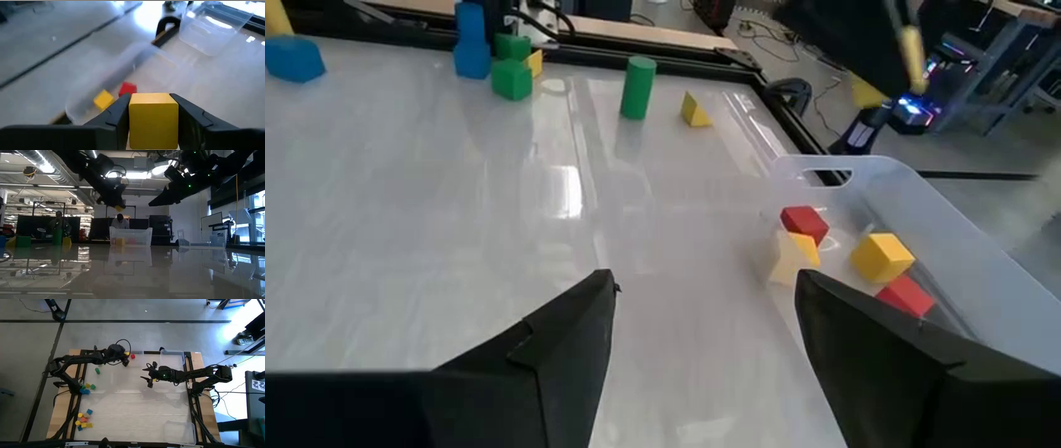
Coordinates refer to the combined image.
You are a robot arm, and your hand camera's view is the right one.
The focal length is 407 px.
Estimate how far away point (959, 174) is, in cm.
250.9
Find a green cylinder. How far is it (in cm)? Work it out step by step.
Position in the image: (636, 86)
Endpoints: (632, 118), (643, 58)
Apparent size = √((643 − 632)² + (118 − 58)²) = 61 px
Real size ≈ 6.5 cm
Distance from the camera = focal length × real size / apparent size = 407 × 6.5 / 61 = 43.4 cm
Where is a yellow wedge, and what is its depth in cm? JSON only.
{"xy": [696, 112], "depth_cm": 47.4}
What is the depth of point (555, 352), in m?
0.065
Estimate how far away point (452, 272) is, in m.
0.271
